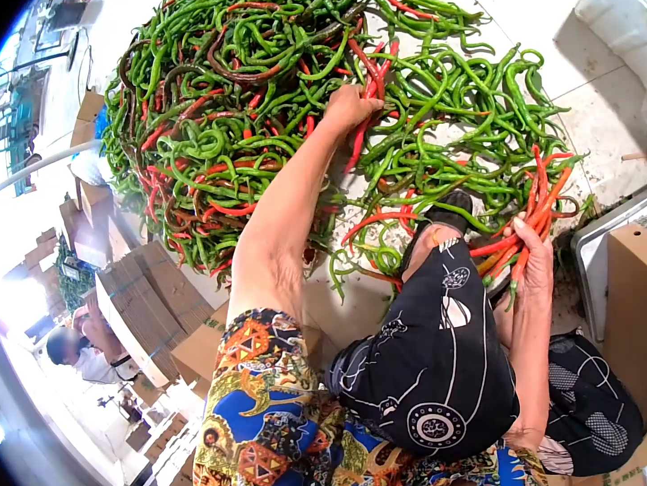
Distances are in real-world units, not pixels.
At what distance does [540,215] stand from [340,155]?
0.415 metres

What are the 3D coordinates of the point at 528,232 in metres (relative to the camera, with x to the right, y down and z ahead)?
(0.271, -0.016, 0.293)

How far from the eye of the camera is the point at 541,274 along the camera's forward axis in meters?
0.275

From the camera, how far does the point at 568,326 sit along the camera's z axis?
1.467ft

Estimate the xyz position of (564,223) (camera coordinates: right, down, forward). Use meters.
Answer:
(0.483, -0.047, 0.397)

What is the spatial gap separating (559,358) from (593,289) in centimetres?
18.5

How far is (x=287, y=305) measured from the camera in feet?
0.872

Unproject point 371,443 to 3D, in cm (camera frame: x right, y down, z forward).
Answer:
(3.4, 17.5, 19.0)

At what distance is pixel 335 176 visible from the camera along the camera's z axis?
59.3 centimetres

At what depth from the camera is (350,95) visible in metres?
0.383

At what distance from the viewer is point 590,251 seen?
314 millimetres

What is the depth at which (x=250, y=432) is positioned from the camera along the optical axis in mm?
154

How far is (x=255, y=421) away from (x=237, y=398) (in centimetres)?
2.4

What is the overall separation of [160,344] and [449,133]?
1.063 meters

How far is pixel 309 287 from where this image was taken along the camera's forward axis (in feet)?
2.453

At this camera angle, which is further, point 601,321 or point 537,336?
point 601,321

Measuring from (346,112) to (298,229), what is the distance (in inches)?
7.25

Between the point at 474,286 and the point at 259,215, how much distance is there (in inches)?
9.79

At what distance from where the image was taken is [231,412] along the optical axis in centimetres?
16.7

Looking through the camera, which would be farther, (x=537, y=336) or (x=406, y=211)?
(x=406, y=211)
